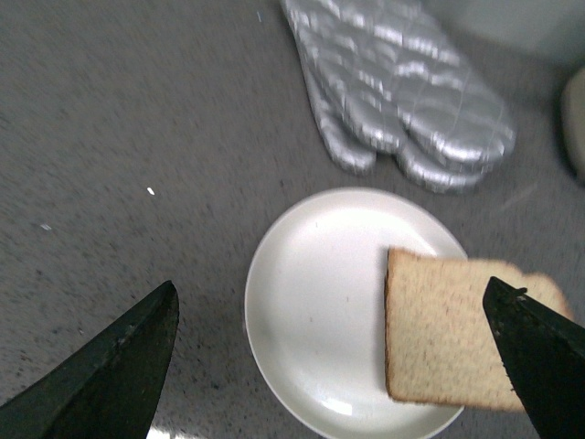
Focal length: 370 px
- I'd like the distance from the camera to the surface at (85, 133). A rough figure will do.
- It's roughly 30 cm from the lens.
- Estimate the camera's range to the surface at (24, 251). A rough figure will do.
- 26 cm from the camera.
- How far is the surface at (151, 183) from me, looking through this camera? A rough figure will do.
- That's 30 cm.
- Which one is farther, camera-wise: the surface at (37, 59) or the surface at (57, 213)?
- the surface at (37, 59)
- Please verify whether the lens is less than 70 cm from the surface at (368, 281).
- Yes
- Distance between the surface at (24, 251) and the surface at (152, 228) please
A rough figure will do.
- Estimated: 9 cm.
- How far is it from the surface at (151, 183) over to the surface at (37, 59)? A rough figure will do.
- Looks like 16 cm.
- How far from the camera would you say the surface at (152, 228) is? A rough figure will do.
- Roughly 28 cm.
